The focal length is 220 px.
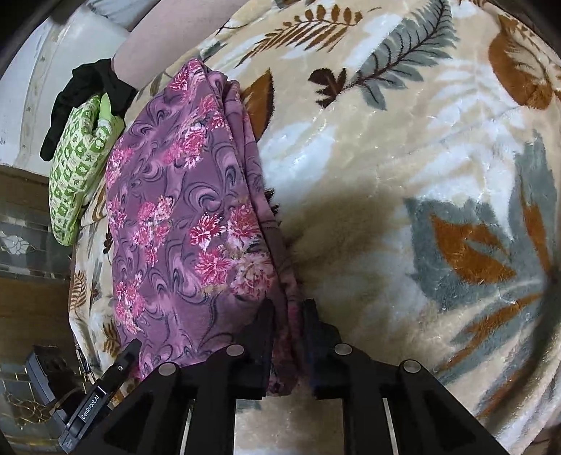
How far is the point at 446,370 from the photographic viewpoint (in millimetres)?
66

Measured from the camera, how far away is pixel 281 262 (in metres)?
0.120

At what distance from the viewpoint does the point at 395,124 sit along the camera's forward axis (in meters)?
0.115

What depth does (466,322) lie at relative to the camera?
69mm

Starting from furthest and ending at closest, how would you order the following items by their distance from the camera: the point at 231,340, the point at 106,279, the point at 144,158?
the point at 106,279, the point at 144,158, the point at 231,340

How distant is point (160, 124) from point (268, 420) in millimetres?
273

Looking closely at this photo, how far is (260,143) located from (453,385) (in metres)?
0.198

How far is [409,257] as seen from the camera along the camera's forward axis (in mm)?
95

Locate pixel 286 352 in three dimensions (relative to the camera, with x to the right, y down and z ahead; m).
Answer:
(0.003, 0.063, 0.100)

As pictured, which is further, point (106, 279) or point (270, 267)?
point (106, 279)

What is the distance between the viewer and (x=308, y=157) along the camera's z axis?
13.9 cm

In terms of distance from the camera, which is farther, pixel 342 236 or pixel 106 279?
pixel 106 279

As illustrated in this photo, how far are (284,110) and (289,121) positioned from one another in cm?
1.7

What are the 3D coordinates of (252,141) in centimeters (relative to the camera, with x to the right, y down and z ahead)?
(-2.1, -6.7, 16.4)

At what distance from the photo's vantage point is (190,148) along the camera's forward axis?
5.90 inches

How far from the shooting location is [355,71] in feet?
0.428

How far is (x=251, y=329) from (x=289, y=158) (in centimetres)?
10.9
